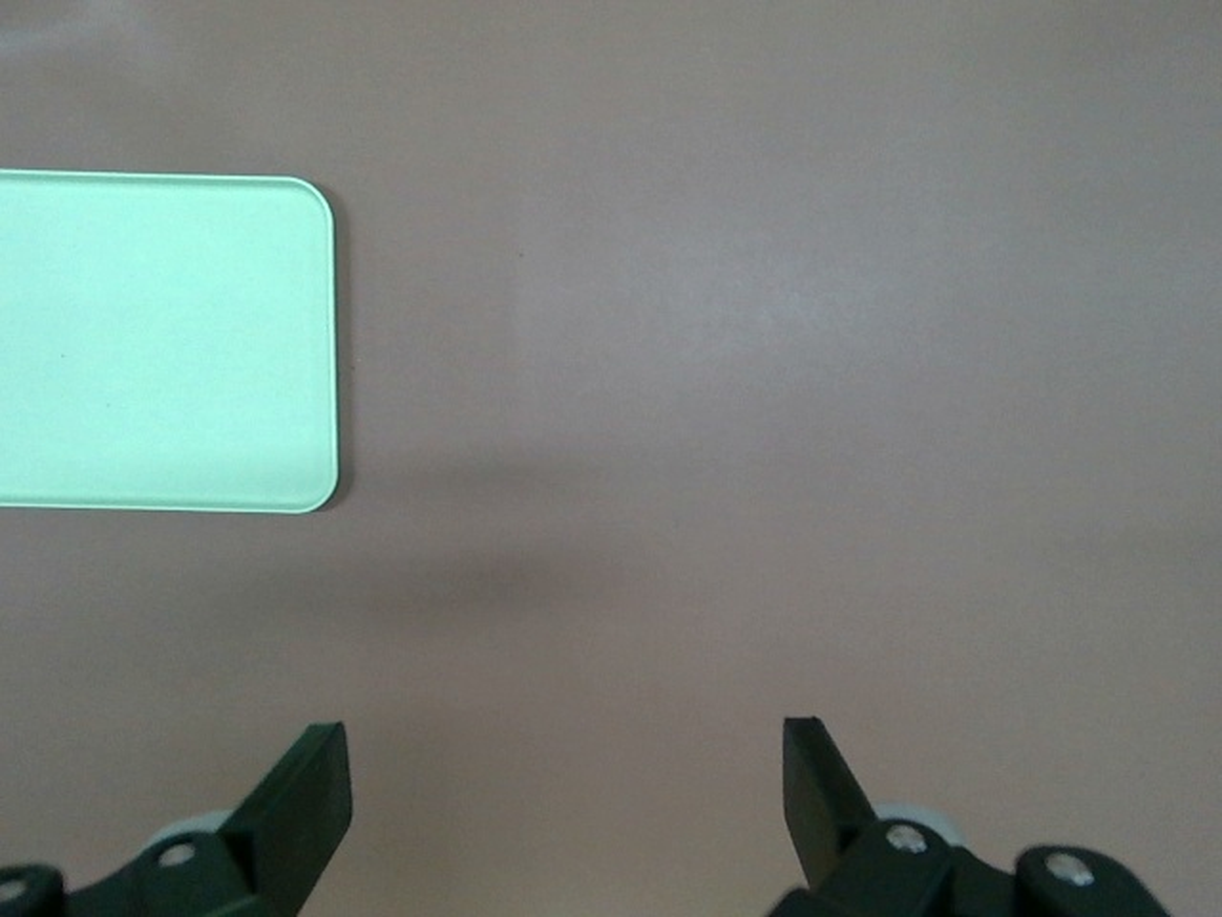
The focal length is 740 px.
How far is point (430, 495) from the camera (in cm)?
60.8
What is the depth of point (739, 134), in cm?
57.4
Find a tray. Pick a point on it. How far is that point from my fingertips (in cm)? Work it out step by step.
Where the fingertips would meet: at (567, 730), depth ≈ 16.4 cm
Tray: at (167, 300), depth ≈ 58.6 cm
Forward = object depth - fingertip depth = 58.6 - 16.4 = 42.2 cm
Right of the fingertips ≈ -34.8 cm
Down from the fingertips ≈ -18.8 cm
Total distance = √(forward² + right² + down²) = √(42.2² + (-34.8)² + (-18.8)²) = 57.8 cm
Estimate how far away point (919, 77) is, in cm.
56.9
